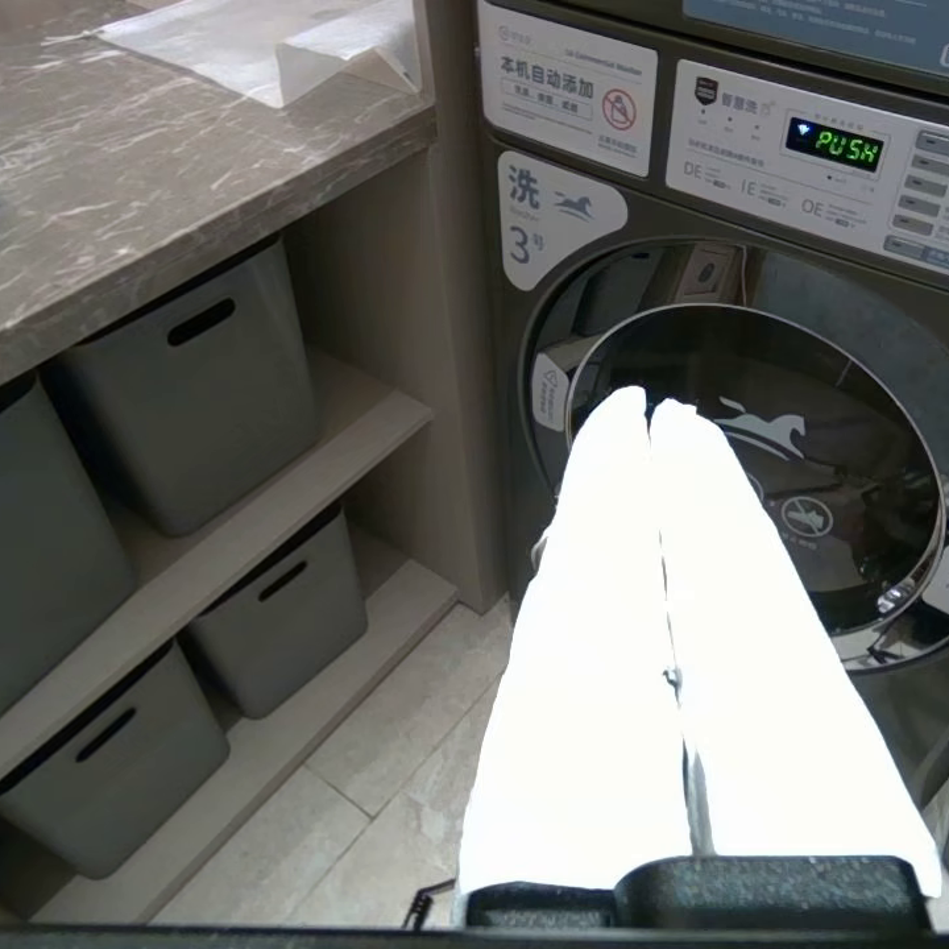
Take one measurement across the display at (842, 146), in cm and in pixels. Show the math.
Real span ≈ 6.8 cm
Endpoints: (788, 131), (879, 157)
Span in pixels = √((879 − 788)² + (157 − 131)²) = 95 px
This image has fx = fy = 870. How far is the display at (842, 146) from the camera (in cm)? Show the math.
Distance from the camera = focal length × real span / span in pixels = 870 × 6.8 / 95 = 62.3 cm
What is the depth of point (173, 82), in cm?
85.9
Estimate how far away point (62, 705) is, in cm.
87.2
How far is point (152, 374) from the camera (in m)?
0.84
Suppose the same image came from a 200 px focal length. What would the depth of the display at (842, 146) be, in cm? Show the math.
Distance from the camera = focal length × real span / span in pixels = 200 × 6.8 / 95 = 14.3 cm
